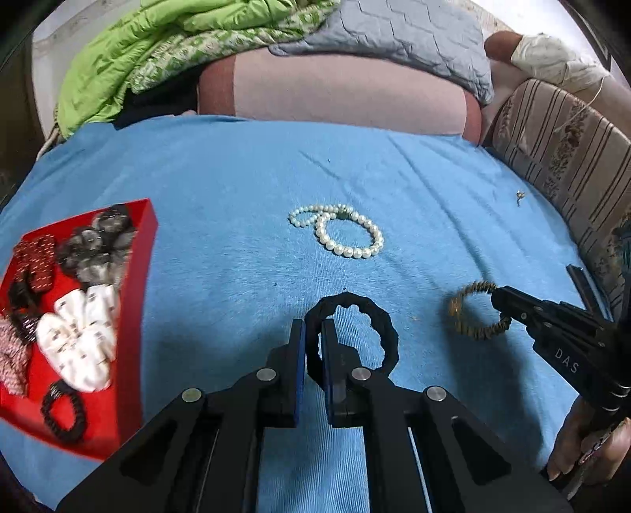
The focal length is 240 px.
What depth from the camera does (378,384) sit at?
73mm

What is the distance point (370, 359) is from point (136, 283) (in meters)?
0.193

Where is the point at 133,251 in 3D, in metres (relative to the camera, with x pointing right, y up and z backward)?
(-0.148, 0.010, -0.160)

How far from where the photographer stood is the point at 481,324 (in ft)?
0.623

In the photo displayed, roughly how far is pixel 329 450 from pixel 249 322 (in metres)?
0.108

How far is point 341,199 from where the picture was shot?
28.4cm

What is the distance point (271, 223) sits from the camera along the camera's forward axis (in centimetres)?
24.4

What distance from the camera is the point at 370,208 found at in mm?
280

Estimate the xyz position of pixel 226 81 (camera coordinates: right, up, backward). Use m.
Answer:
(-0.198, 0.413, -0.409)

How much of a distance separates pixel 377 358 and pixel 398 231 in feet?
0.493

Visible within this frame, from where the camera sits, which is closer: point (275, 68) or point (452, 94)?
point (275, 68)

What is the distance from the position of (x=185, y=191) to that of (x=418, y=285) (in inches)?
11.32

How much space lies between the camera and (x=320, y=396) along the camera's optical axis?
0.143 m

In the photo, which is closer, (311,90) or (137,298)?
(137,298)

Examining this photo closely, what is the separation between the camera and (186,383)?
0.446ft

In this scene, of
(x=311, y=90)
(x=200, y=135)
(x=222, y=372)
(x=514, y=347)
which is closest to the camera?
(x=222, y=372)

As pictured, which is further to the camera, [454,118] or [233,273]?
[454,118]

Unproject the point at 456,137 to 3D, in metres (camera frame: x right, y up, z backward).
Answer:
(0.410, 0.363, -0.540)

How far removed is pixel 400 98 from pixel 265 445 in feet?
2.219

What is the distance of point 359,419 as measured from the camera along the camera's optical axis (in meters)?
0.067

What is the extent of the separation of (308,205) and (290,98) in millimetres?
363

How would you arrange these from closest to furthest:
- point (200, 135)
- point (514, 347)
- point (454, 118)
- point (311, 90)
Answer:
point (514, 347), point (200, 135), point (311, 90), point (454, 118)

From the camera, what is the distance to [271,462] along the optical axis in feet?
0.361
